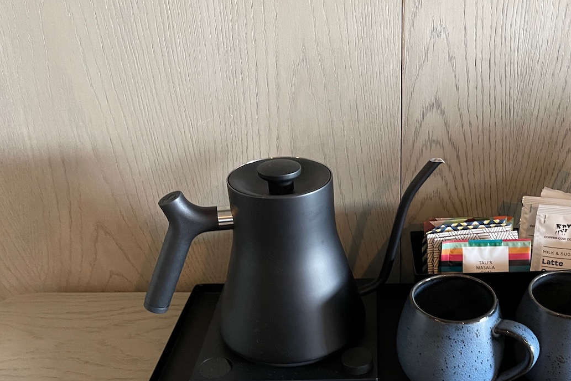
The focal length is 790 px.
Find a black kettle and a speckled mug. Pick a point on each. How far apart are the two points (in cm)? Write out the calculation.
Black kettle: at (278, 259), depth ≈ 71.3 cm
Speckled mug: at (457, 337), depth ≈ 69.2 cm
Offset across the image ≈ 17.5 cm
Depth offset = 71.3 - 69.2 = 2.1 cm
Straight-line distance = √(offset across the image² + depth offset²) = √(17.5² + 2.1²) = 17.6 cm
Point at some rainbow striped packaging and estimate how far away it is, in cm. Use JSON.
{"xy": [487, 256], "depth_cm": 80.9}
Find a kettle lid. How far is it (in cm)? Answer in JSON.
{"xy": [279, 176], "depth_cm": 68.3}
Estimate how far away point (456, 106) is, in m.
0.82
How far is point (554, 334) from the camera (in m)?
0.71
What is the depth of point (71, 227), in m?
0.91
